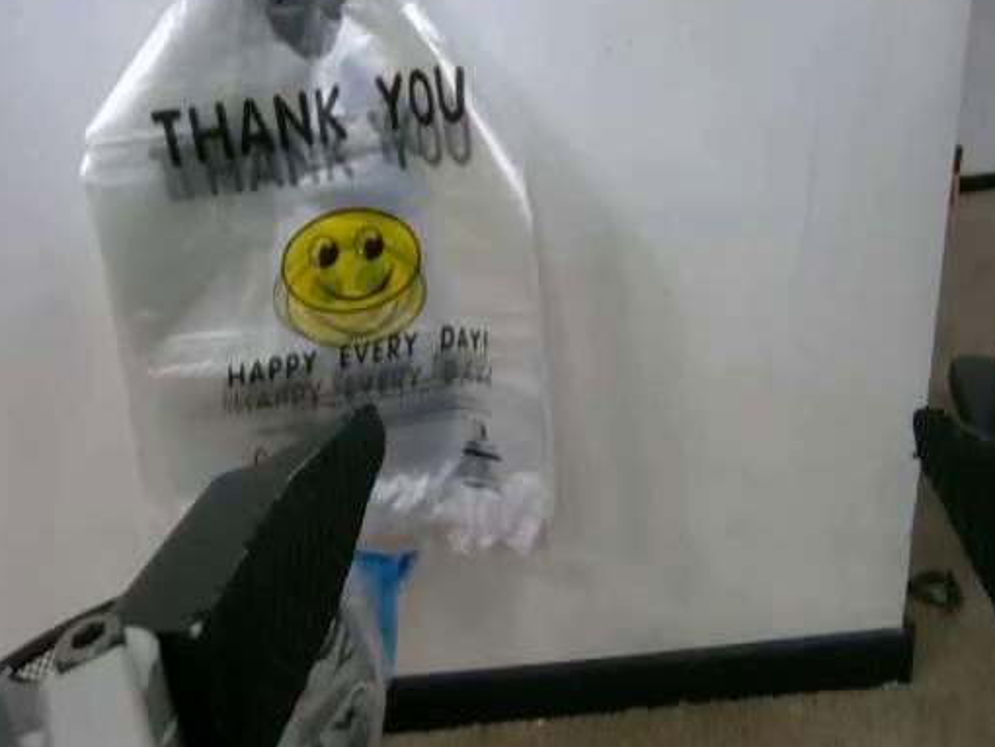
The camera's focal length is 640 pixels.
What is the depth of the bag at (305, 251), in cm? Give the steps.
Actual span ≈ 30.8 cm
Edges: (106, 268), (532, 232)
Apparent span = √((532 - 106)² + (268 - 232)²) = 428 px
Distance from the camera = focal length · actual span / apparent span = 640 · 30.8 / 428 = 46.1 cm
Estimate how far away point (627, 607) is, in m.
0.628
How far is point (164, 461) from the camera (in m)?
0.501
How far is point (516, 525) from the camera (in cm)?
51.9
